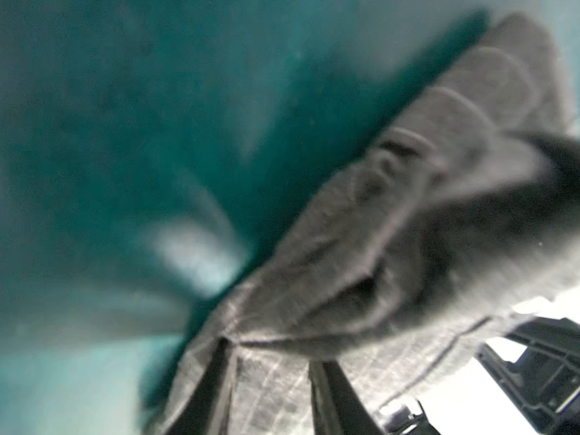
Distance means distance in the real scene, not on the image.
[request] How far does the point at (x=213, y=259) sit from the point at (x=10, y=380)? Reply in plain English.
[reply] roughly 6.1 cm
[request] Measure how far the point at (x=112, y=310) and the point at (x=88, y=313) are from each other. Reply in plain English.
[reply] Straight line: 0.5 cm.
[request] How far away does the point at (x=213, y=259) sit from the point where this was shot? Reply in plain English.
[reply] 6.7 cm, roughly.
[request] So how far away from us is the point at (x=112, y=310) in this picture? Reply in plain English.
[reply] Maybe 6.1 cm.
